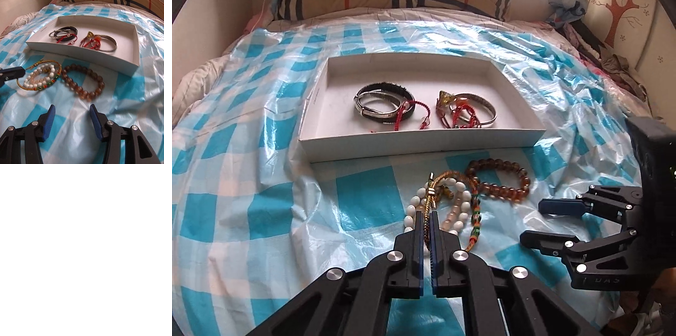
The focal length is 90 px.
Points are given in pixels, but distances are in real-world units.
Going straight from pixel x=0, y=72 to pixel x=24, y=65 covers 10 cm.
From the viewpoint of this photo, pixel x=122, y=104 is 12 cm away.
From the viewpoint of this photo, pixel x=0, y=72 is 9 cm away.
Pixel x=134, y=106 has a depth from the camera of 11 cm.
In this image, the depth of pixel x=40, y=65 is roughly 18 cm.
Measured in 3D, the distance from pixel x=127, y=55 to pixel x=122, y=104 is 11 cm.
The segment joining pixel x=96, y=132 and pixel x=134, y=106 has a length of 7 cm.
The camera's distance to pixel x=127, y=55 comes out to 17 cm.
